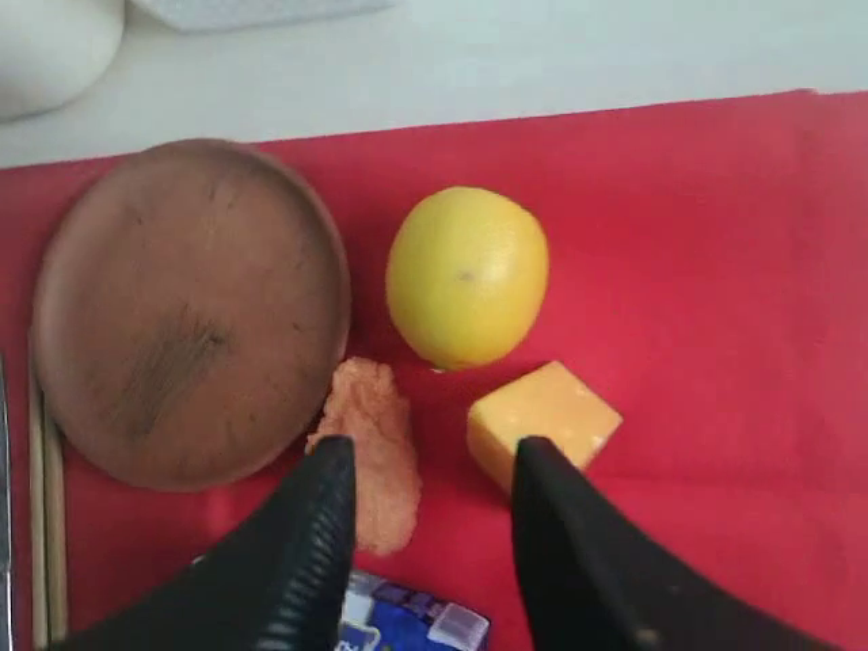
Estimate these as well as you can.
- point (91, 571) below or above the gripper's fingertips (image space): below
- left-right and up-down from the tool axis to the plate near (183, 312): left by 4.2 inches, down by 1.3 inches
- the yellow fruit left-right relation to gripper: right
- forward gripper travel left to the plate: 6.7 inches
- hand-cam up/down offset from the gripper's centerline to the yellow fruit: up by 0.3 inches
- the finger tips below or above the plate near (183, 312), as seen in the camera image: below
